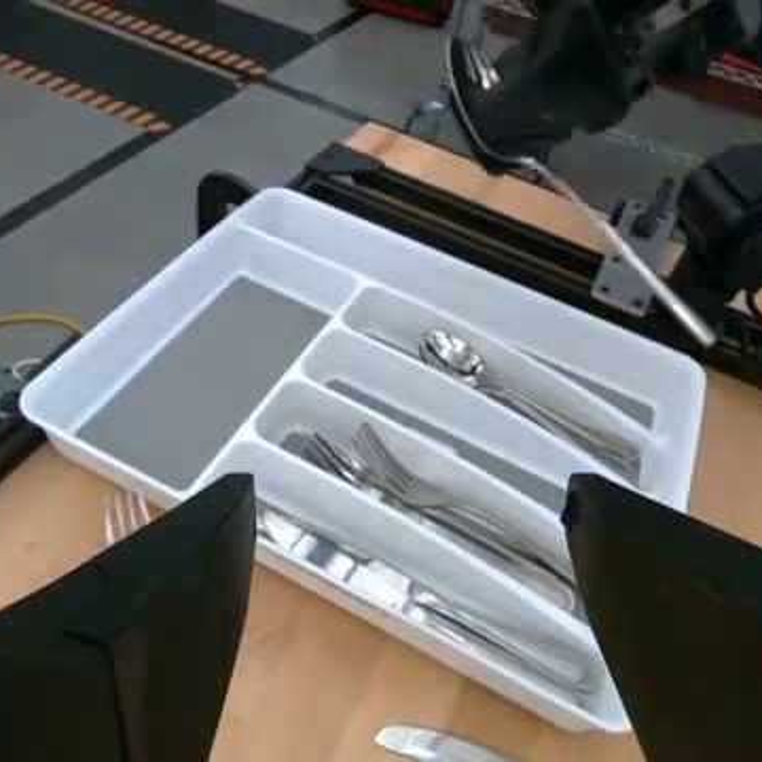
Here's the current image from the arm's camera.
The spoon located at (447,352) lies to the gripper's right.
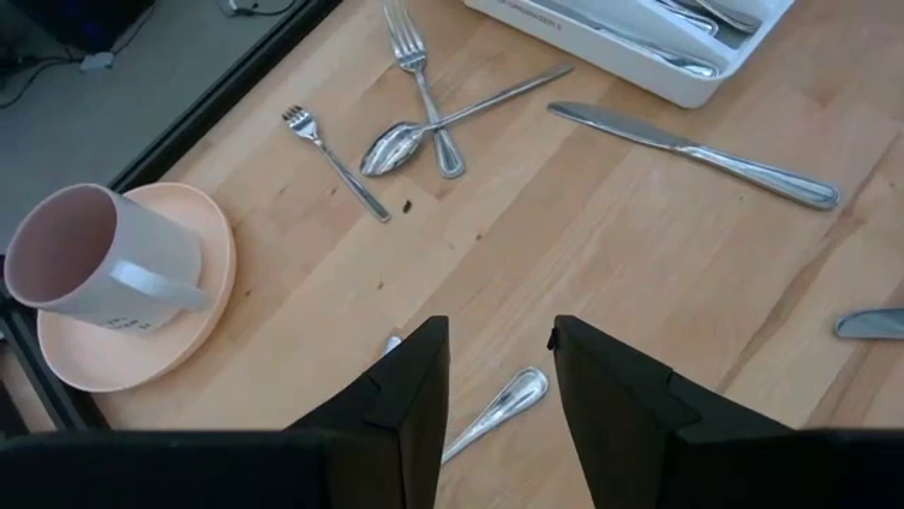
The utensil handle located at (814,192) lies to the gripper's right.
